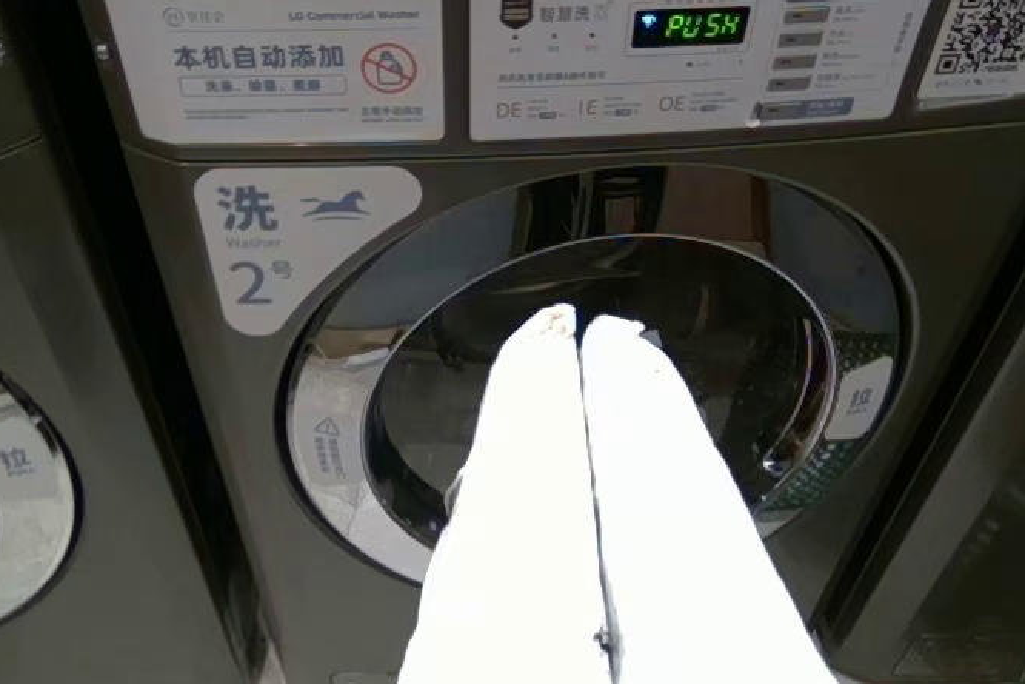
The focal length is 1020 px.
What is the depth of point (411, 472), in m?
0.932
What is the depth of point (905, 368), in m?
0.889
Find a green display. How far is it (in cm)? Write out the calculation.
Location: (665, 25)
Endpoints: (632, 29), (746, 25)
Apparent size = sqrt((746 - 632)^2 + (29 - 25)^2) = 114 px
Real size ≈ 6.9 cm
Depth = focal length * real size / apparent size = 1020 * 6.9 / 114 = 61.7 cm
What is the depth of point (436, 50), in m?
0.596
